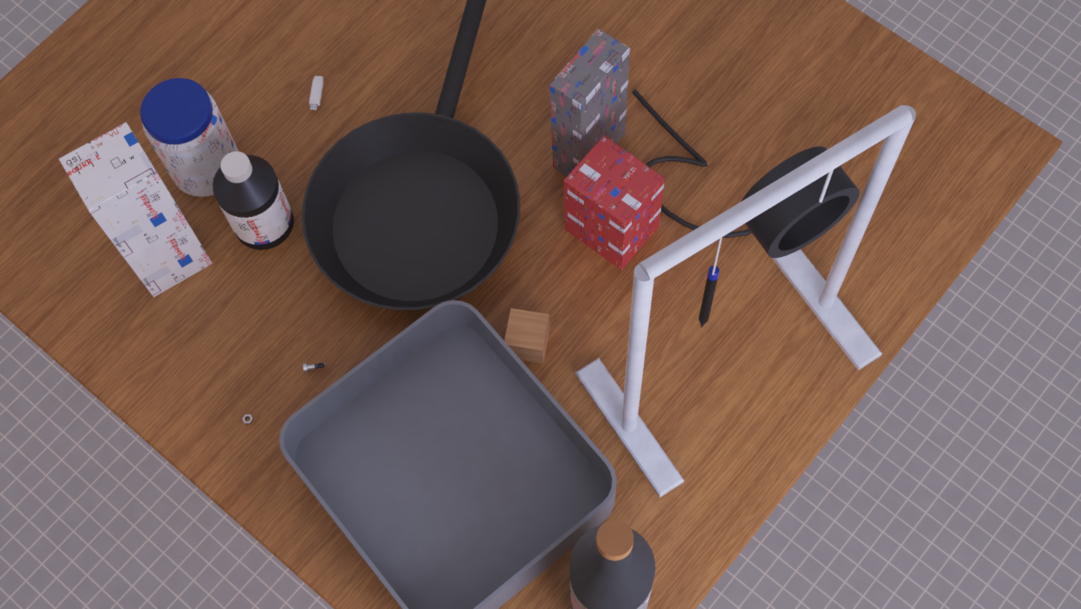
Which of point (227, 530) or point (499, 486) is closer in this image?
point (499, 486)

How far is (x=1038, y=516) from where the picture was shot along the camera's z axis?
7.578ft

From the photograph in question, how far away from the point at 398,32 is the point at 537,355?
452mm

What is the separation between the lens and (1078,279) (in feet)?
8.090

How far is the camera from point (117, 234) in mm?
1401

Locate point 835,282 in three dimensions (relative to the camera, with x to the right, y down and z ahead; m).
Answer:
(0.304, -0.023, 1.437)

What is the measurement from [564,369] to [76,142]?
0.634m

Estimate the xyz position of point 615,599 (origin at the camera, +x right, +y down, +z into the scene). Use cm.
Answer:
(6.4, 25.5, 120.6)

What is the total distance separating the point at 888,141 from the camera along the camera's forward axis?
116.5 cm

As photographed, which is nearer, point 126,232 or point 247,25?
point 126,232

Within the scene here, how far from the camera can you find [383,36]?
166.2cm

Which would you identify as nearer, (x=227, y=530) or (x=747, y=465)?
(x=747, y=465)

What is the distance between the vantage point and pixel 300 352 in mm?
1514

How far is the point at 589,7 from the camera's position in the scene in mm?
1669

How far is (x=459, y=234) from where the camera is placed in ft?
5.109

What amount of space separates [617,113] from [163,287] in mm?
535

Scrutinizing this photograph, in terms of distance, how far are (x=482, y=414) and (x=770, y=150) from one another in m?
0.451
